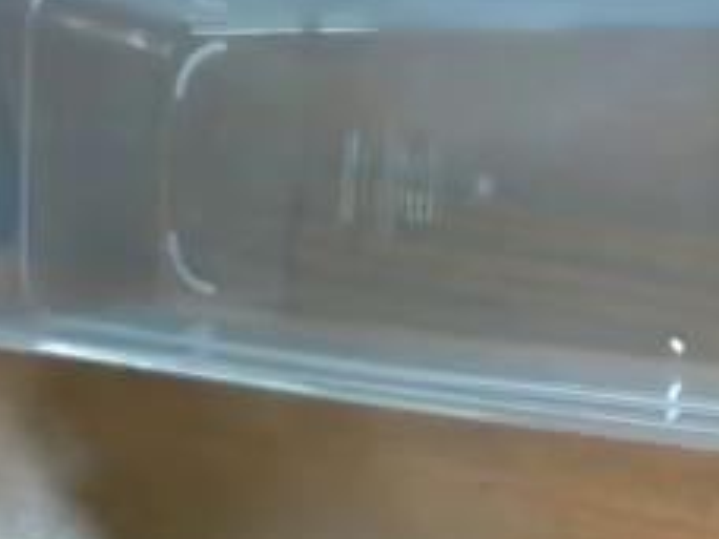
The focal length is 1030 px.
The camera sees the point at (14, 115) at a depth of 392 mm.
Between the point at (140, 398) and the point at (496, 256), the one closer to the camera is the point at (496, 256).
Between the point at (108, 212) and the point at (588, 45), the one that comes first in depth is the point at (588, 45).
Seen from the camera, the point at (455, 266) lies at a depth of 388 mm.
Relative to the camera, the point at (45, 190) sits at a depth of 403 mm.
